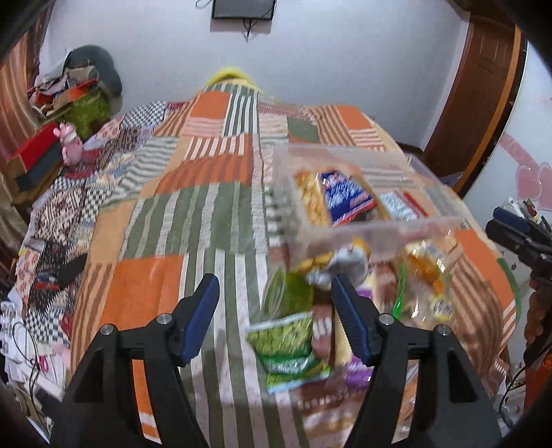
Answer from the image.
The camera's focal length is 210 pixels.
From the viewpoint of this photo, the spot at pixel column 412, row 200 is 29 cm away.
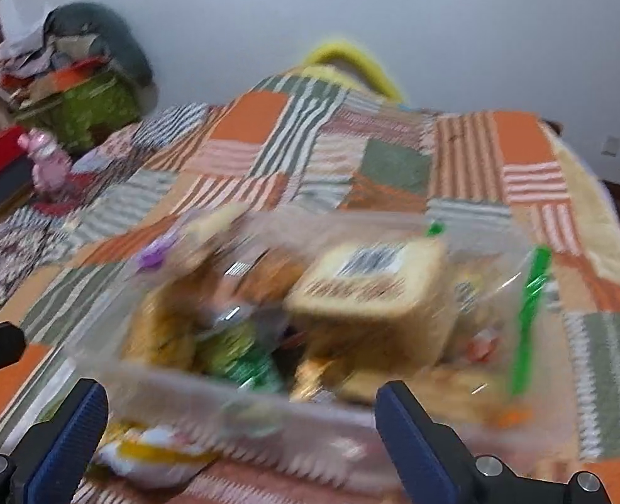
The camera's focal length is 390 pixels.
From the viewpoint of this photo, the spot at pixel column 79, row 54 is 134 cm away.
